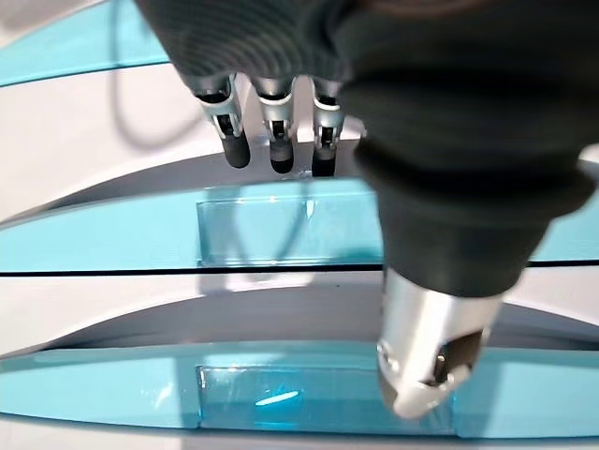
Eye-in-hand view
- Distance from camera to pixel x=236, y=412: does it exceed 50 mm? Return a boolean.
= true
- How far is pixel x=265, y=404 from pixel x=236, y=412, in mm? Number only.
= 11
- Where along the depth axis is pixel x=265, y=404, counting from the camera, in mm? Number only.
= 103
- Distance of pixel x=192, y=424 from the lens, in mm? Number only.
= 105
